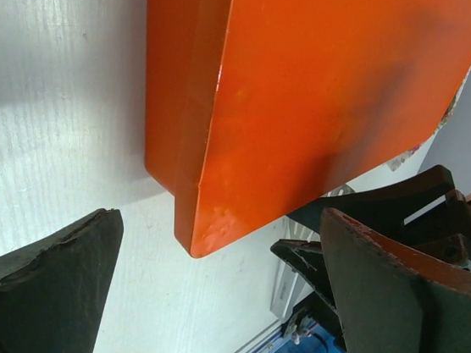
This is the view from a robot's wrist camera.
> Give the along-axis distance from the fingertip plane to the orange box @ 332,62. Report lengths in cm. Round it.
9 cm.
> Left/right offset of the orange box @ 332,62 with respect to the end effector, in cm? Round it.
Right: 6 cm.
